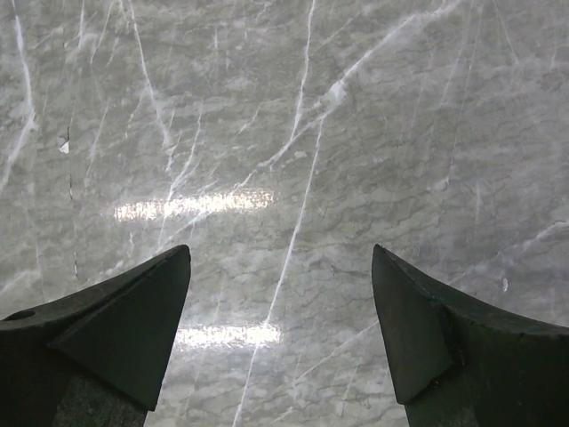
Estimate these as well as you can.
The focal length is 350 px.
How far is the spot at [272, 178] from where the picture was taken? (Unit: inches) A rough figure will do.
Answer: 11 in.
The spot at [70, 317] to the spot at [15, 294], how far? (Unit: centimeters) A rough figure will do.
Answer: 30 cm.
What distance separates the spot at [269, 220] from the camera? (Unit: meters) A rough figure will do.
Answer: 0.27 m.
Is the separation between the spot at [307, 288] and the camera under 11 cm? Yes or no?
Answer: No.
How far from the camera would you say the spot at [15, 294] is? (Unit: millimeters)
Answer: 300 mm.
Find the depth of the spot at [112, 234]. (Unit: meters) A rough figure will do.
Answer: 0.29 m.
